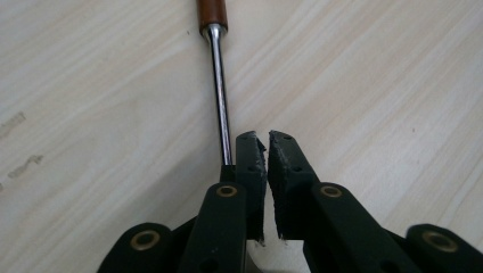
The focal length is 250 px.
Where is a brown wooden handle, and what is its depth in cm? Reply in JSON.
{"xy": [212, 18], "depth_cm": 14.0}
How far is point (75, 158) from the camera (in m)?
0.13
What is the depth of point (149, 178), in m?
0.13
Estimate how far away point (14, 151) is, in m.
0.13
